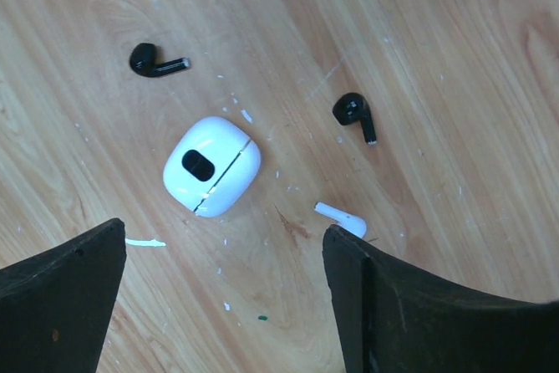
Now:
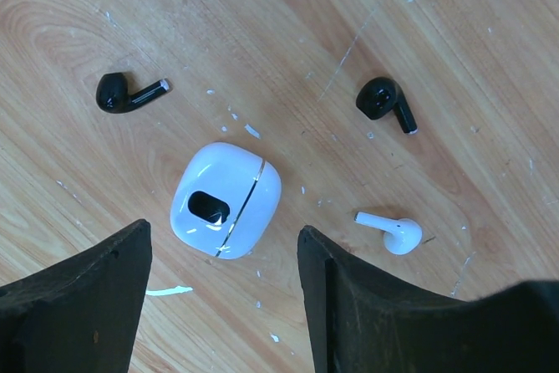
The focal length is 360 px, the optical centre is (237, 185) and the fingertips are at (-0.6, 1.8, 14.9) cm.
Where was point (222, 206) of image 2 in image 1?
[208, 165]
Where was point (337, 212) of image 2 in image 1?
[301, 199]
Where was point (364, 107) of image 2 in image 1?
[338, 114]
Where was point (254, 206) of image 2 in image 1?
[233, 175]
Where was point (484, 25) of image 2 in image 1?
[437, 72]
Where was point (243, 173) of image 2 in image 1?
[231, 143]
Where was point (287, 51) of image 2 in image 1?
[287, 58]
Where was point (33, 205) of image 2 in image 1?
[48, 140]
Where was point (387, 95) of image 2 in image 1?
[356, 107]
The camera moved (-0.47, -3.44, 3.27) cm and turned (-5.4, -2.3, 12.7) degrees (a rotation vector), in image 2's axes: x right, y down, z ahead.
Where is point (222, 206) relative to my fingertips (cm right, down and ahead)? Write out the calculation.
Match in image 1: (208, 165)
Lens distortion: small
With the camera's turn undone = (208, 165) rotated by (5.4, 2.3, -12.7) degrees = (215, 136)
Parallax in y = 136 - 206 = -70 px
Pixels from centre = 136 - 185 = -49 px
Depth = (focal length × move down - pixels from centre × move ahead) / parallax = (360 × (-3.44) - (-49) × 3.27) / (-70) = (-1238.4 - (-160.23)) / (-70) = -1078.17 / (-70) = 15.4 cm
Right of the camera = (x - centre x) × depth / focal length = (222 - 237) × 15.4 / 360 = -0.6 cm
Down from the camera = (y - centre y) × depth / focal length = (206 - 185) × 15.4 / 360 = 0.9 cm
From the fingertips = (right, down, depth) - fingertips = (-0.6, 0.9, 15.4) - (-0.6, 1.8, 14.9) = (0.0, -0.9, 0.5) cm
Between the fingers? maybe
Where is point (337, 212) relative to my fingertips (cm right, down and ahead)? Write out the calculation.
Match in image 1: (301, 199)
Lens distortion: small
With the camera's turn undone = (301, 199) rotated by (5.4, 2.3, -12.7) degrees = (314, 149)
Parallax in y = 149 - 212 = -63 px
Pixels from centre = 149 - 185 = -36 px
Depth = (focal length × move down - pixels from centre × move ahead) / parallax = (360 × (-3.44) - (-36) × 3.27) / (-63) = (-1238.4 - (-117.72)) / (-63) = -1120.68 / (-63) = 17.8 cm
Right of the camera = (x - centre x) × depth / focal length = (337 - 237) × 17.8 / 360 = 4.9 cm
Down from the camera = (y - centre y) × depth / focal length = (212 - 185) × 17.8 / 360 = 1.3 cm
From the fingertips = (right, down, depth) - fingertips = (4.9, 1.3, 17.8) - (-0.6, 1.8, 14.9) = (5.5, -0.5, 2.9) cm
Between the fingers? no
